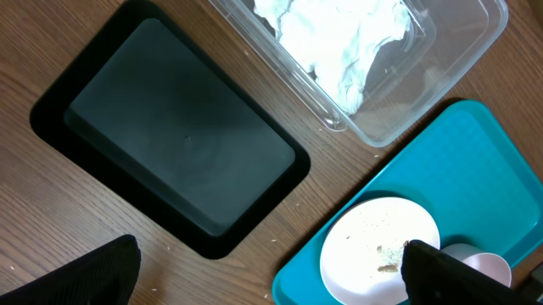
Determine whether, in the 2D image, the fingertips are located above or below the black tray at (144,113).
below
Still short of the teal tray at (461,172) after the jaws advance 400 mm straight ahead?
no
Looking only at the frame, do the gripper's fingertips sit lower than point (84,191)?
yes
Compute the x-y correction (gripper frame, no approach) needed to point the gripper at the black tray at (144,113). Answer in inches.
6.1 in left / 1.2 in down
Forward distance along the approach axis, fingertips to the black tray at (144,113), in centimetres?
about 24.9 cm
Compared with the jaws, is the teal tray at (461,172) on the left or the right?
right
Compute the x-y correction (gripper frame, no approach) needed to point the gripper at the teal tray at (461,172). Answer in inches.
11.2 in right / 5.4 in down
